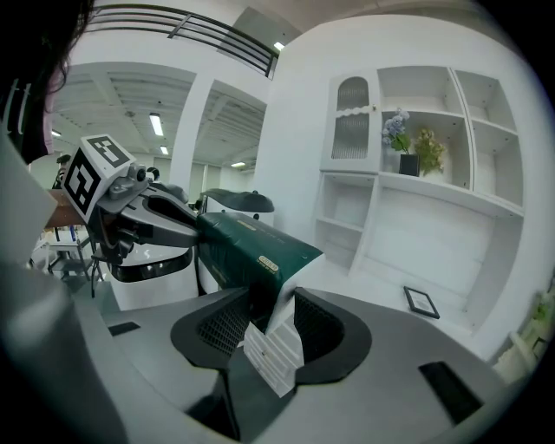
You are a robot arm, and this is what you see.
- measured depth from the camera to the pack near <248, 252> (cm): 11
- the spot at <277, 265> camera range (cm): 10
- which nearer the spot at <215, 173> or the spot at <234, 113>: spot at <234, 113>
